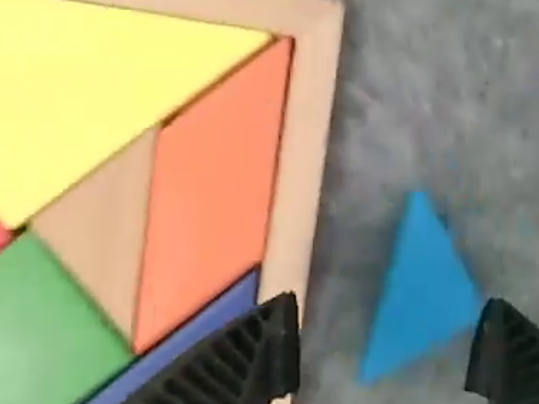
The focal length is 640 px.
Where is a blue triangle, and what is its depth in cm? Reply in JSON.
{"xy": [431, 299], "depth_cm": 14.9}
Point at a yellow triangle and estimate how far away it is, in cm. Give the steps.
Location: (30, 86)
Opposite edges: (43, 205), (76, 1)
Apparent span = √((76 − 43)² + (205 − 1)²) = 207 px
Physical span ≈ 4.4 cm
Distance = focal length × physical span / apparent span = 640 × 4.4 / 207 = 13.6 cm
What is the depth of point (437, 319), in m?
0.15
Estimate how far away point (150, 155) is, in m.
0.14
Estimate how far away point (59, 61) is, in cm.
13.6
